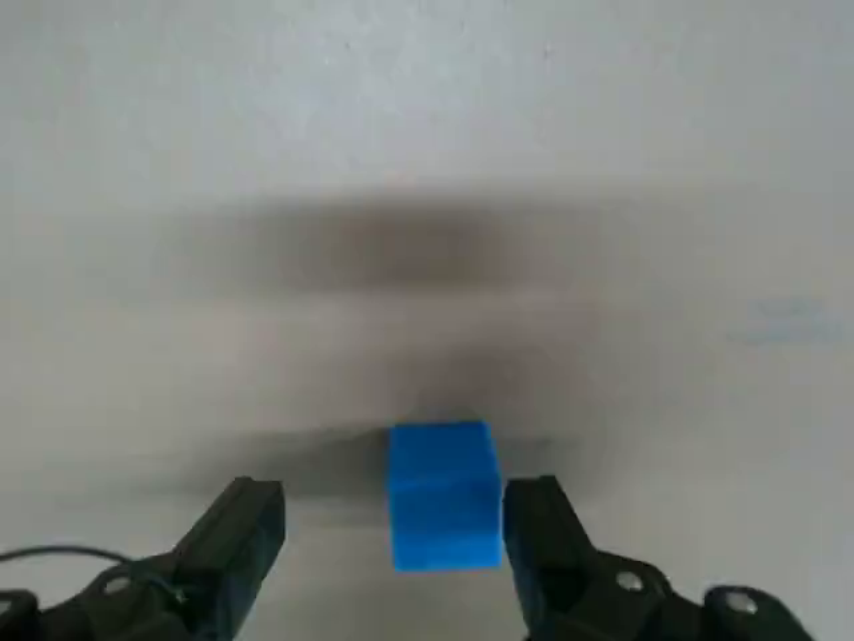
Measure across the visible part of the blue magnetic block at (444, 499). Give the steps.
Physical size ≈ 4.7 cm
Opposite edges: (442, 423), (447, 569)
Size in the image = √((447 - 442)² + (569 - 423)²) = 146 px
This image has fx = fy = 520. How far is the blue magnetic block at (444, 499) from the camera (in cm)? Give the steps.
Distance from the camera = focal length × physical size / size in the image = 520 × 4.7 / 146 = 16.7 cm
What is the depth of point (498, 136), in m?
0.157
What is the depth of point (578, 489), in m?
0.198
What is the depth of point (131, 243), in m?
0.163
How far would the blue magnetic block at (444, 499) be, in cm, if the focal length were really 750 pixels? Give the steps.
Distance from the camera = focal length × physical size / size in the image = 750 × 4.7 / 146 = 24.1 cm
